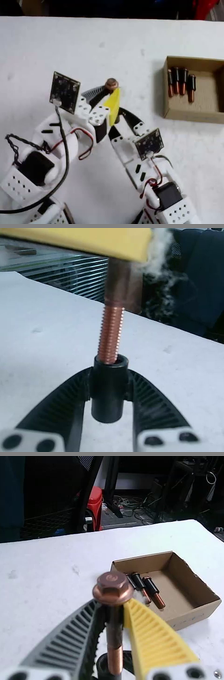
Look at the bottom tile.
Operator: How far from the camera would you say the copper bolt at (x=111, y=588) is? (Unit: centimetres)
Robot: 10.8 centimeters
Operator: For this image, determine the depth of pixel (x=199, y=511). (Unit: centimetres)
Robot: 208.7 centimeters
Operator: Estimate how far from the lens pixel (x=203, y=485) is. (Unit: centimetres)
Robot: 200.2 centimeters
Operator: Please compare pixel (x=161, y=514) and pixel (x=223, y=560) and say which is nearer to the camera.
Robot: pixel (x=223, y=560)
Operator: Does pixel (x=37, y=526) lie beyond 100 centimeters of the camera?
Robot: no
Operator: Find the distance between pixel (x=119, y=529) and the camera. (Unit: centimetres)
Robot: 61.1 centimeters
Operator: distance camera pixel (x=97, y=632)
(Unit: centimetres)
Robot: 10.3 centimeters
